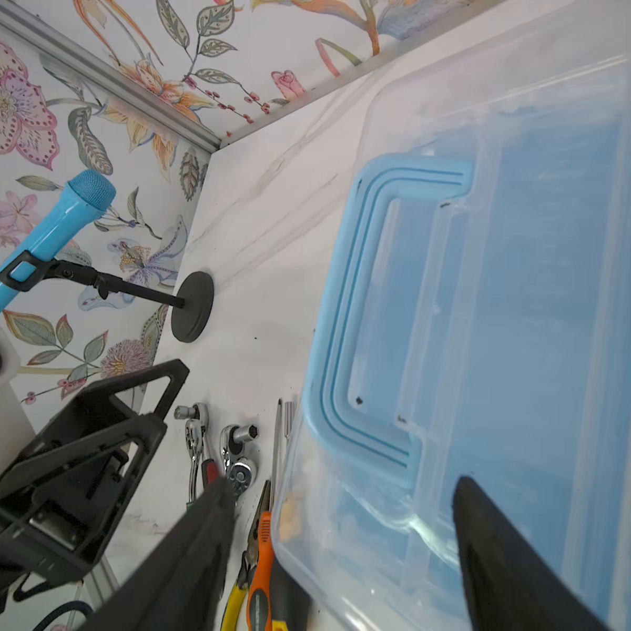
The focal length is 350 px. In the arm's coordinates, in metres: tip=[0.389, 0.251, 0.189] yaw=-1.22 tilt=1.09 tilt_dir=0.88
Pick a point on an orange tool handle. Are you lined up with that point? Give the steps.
Orange tool handle: at (256, 592)
Where the gripper would land if lowered straight down: (538, 476)
Gap right in the picture: about -0.235 m
Gap up in the picture: about -0.090 m
Picture right, in the arm's axes = (cos(yaw), sin(yaw)) = (cos(-1.22), sin(-1.22)) = (0.344, -0.939)
Picture up, in the arm's axes = (-sin(yaw), cos(yaw)) = (0.939, 0.344)
Move = gap right * picture right + gap up * picture up = -0.235 * (0.344, -0.939) + (-0.090) * (0.939, 0.344) = (-0.165, 0.190) m
Goal = tip + move = (0.389, 0.251) + (-0.165, 0.190) = (0.224, 0.441) m
Distance to move = sqrt((-0.165)^2 + 0.190^2) = 0.252 m
Lined up (within 0.02 m)? 0.252 >= 0.02, so no
